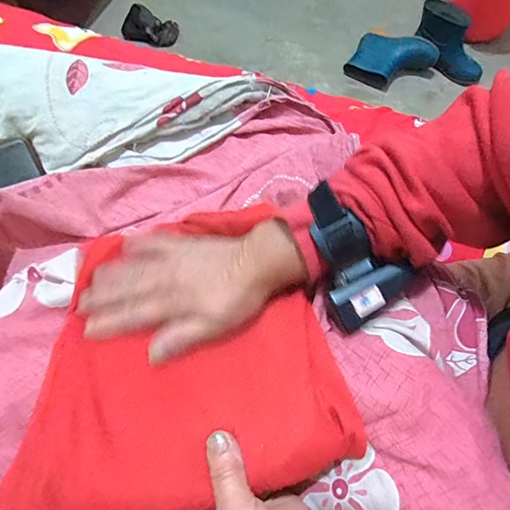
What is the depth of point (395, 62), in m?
1.08
